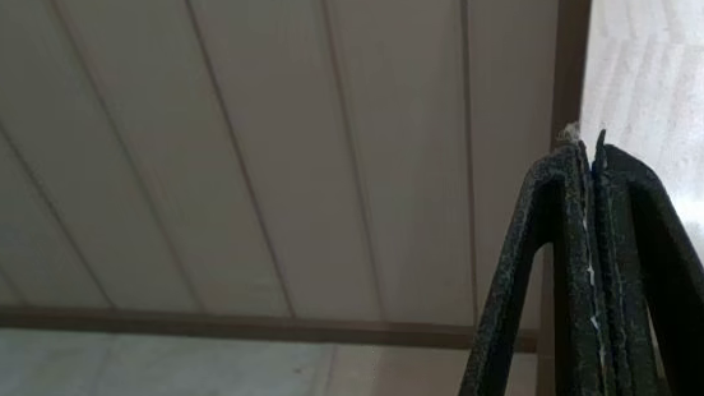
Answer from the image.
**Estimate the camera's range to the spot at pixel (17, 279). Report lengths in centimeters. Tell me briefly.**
The camera is 115.5 centimeters from the spot at pixel (17, 279).

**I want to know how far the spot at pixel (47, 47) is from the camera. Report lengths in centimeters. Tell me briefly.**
About 83.2 centimeters.

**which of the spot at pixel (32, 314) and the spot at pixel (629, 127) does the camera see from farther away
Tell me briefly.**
The spot at pixel (32, 314) is more distant.

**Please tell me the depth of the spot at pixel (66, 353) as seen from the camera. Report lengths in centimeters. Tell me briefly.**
Approximately 119.2 centimeters.

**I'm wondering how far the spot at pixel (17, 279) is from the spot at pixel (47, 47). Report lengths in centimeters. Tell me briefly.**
I get 42.6 centimeters.

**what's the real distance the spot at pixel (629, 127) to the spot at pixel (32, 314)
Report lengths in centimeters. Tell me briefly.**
Straight line: 102.8 centimeters.

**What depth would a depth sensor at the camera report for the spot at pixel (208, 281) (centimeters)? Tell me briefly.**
Approximately 108.7 centimeters.

